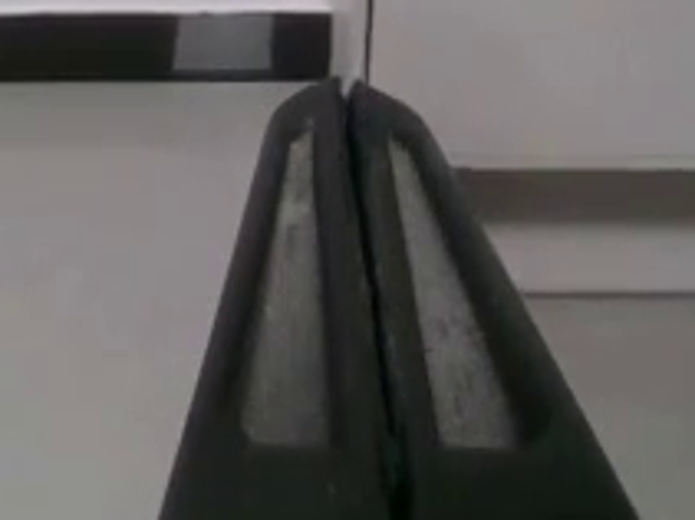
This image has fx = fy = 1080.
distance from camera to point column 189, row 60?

0.96 m.

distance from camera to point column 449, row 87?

0.68 m.

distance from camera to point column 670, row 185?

0.87 m.

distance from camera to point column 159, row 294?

0.83 m.

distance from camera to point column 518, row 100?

0.70 m.

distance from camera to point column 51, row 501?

0.72 m.

